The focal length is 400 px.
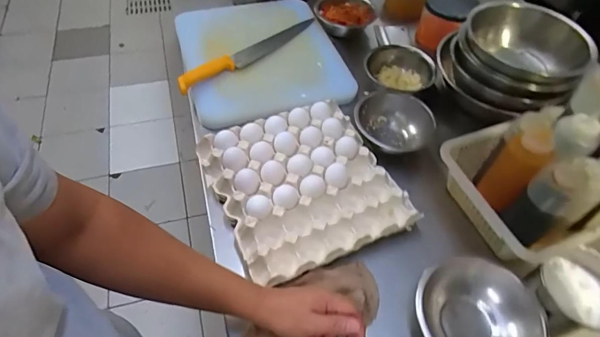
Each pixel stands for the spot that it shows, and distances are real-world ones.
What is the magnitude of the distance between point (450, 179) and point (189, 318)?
105.5 centimetres

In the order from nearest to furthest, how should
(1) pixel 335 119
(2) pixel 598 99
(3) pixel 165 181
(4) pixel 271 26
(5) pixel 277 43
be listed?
(2) pixel 598 99, (1) pixel 335 119, (5) pixel 277 43, (4) pixel 271 26, (3) pixel 165 181

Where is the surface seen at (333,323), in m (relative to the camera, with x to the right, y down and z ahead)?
(0.040, 0.188, 0.480)

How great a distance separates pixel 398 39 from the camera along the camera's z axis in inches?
41.65

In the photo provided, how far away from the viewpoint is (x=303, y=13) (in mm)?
1088

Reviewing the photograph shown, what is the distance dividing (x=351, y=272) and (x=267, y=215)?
0.510ft

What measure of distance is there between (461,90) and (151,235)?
658mm

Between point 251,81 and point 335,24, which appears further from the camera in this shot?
point 335,24

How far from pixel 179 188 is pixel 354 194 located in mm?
1493

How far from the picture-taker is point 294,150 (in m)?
0.70

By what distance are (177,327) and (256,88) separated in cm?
92.3

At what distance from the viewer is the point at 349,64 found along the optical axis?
0.95 meters

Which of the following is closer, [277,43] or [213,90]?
[213,90]

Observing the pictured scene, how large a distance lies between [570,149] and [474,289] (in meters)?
0.26

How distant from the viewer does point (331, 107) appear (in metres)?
0.78

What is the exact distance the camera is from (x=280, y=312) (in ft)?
1.59

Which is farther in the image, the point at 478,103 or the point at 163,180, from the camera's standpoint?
the point at 163,180

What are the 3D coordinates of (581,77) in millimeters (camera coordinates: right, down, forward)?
(505, -164, 712)

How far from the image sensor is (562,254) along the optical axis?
1.935ft

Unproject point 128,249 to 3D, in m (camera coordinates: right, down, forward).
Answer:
(-0.195, 0.092, 0.452)

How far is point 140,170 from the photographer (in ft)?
6.84

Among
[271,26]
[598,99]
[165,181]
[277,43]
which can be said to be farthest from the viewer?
[165,181]

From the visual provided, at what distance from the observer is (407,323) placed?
602mm
